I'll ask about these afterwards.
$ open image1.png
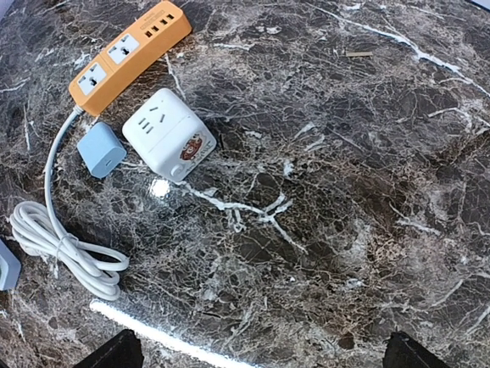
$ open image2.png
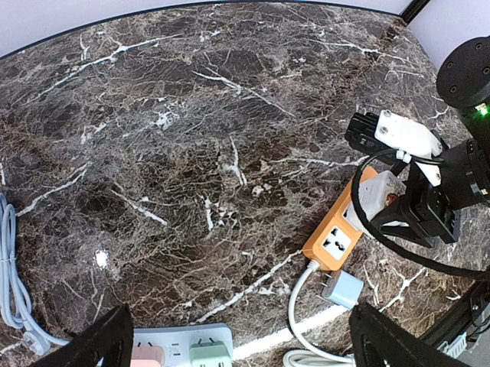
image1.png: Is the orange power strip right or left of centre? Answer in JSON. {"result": "left"}
